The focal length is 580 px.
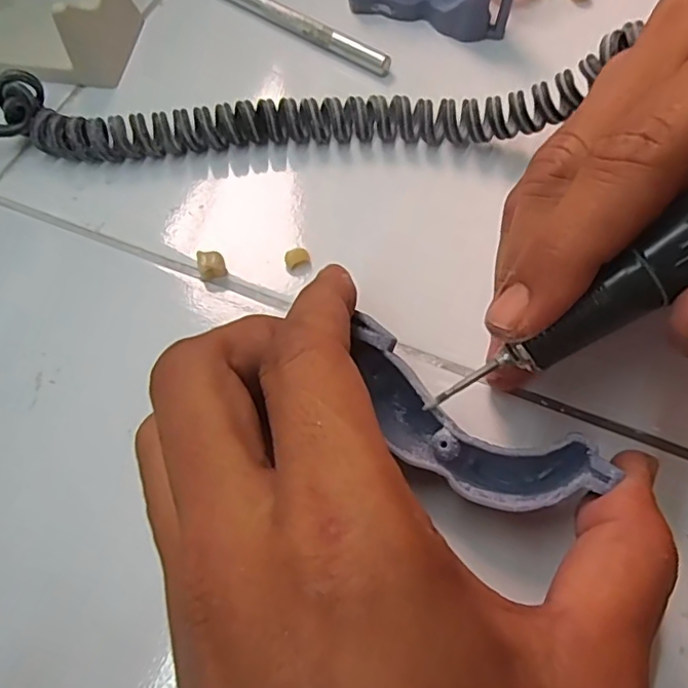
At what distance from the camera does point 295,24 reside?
266 millimetres

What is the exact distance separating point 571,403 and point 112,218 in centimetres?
17.9

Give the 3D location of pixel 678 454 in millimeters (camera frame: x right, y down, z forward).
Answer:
(104, 34, 180)

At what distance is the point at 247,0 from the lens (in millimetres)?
275

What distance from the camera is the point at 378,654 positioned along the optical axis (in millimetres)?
93

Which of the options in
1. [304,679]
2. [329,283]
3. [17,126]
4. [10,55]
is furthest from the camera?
[10,55]

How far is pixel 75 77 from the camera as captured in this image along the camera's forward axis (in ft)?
0.83

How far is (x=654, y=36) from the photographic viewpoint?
0.15 metres

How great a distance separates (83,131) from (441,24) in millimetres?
163

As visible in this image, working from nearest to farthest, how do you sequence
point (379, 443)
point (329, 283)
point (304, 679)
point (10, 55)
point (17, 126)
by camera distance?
point (304, 679), point (379, 443), point (329, 283), point (17, 126), point (10, 55)

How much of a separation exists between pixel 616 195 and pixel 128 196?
0.18 m

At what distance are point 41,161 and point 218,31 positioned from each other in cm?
10.7

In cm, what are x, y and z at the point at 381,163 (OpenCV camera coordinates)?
(1.5, -7.2, 23.5)

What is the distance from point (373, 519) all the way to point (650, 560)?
72 millimetres

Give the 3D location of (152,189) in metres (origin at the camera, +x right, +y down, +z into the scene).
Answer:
(-0.075, -0.060, 0.230)

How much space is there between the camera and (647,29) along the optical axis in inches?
6.11

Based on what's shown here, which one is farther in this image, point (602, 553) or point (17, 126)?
point (17, 126)

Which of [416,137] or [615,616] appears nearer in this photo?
[615,616]

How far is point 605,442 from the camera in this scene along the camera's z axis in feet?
0.60

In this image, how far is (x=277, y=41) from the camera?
268 millimetres

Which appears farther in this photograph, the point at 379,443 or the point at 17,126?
the point at 17,126

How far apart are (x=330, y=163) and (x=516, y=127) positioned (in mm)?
72

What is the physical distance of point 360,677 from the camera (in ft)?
0.30
